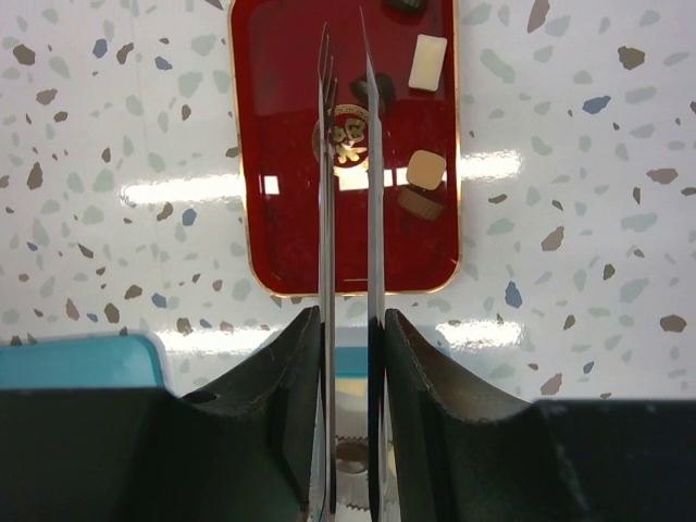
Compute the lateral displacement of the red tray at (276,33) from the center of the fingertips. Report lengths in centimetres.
Approximately 6.1 centimetres to the left.
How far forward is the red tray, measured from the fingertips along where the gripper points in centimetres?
The red tray: 27.0 centimetres.
